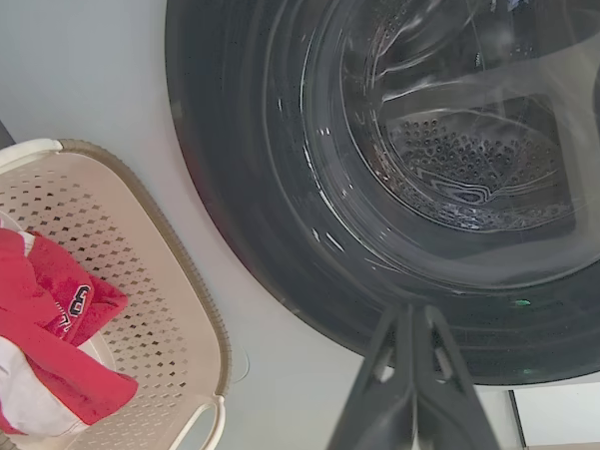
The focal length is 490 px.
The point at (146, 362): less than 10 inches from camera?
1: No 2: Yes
1
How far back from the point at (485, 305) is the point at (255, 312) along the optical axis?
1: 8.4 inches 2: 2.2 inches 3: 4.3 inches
3
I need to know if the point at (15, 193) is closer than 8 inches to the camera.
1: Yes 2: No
2
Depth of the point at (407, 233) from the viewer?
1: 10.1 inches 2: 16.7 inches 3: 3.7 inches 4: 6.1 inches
2
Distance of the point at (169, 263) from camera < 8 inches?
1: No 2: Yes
1
